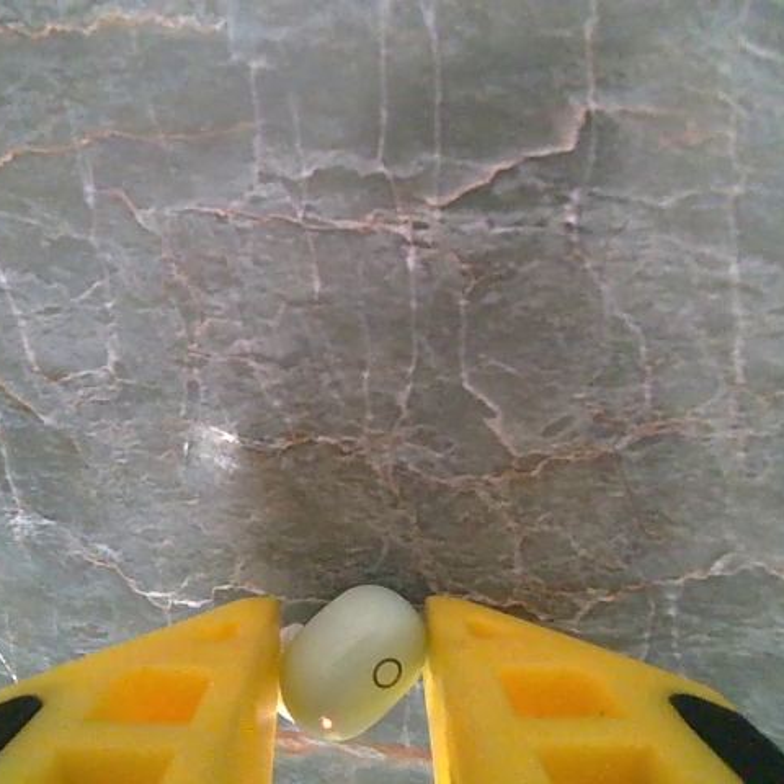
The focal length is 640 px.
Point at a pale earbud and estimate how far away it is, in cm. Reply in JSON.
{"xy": [350, 665], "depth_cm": 8.5}
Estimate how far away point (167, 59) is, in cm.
7.5
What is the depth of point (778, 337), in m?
0.072
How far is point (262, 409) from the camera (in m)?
0.088
